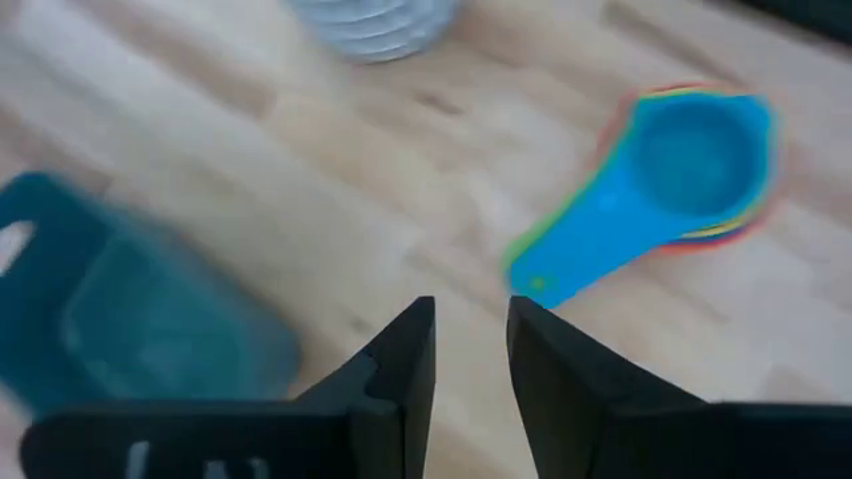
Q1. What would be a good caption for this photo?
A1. A robot-style gripper hovers above colorful nested scoops and a teal bin on a wooden surface.

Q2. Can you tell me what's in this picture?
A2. A black gripper is held over a light wooden surface with a stack of colorful measuring cups topped by a blue one, a teal container with a cut-out handle, and part of a ridged pale grey object at the top edge.

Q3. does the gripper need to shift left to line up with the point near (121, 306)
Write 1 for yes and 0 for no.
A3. 1

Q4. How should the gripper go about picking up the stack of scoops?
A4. Close the jaws across the narrow handles and squeeze them together so the nested scoops stay stacked as they are lifted.

